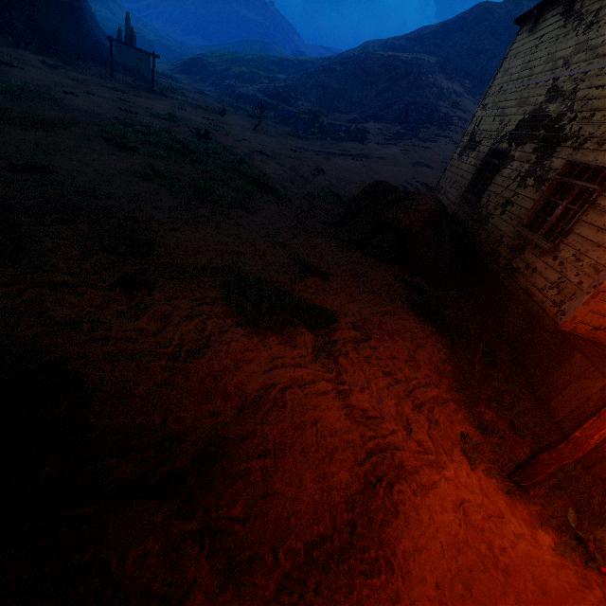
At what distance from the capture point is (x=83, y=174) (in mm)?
6496

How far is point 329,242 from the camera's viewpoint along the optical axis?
7.75 metres

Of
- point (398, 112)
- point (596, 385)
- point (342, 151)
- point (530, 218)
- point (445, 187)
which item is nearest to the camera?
point (596, 385)

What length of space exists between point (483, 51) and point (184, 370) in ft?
171

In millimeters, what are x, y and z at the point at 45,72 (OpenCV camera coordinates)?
(-12123, -10873, 14289)

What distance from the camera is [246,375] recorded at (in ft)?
11.3

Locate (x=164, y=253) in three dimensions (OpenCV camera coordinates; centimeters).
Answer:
(-227, -81, 496)

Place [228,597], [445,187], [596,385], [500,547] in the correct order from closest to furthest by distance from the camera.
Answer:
1. [228,597]
2. [500,547]
3. [596,385]
4. [445,187]

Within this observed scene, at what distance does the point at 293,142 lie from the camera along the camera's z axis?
22.0m

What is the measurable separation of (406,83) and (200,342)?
39.3 metres

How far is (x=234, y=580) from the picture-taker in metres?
2.00

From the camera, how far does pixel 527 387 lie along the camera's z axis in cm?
505

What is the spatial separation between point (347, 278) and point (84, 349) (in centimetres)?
463

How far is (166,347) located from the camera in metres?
3.39

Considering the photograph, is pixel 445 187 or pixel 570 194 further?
pixel 445 187

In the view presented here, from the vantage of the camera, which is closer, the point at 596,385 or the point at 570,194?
the point at 596,385

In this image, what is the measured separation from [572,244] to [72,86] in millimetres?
19031

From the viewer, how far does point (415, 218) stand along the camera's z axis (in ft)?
24.9

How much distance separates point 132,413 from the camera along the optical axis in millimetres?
2684

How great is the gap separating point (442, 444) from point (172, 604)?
9.66 feet

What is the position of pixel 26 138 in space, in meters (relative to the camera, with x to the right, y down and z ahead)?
(-6.33, -3.77, 6.95)

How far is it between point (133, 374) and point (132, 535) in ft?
4.54

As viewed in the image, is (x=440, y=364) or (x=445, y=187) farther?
(x=445, y=187)
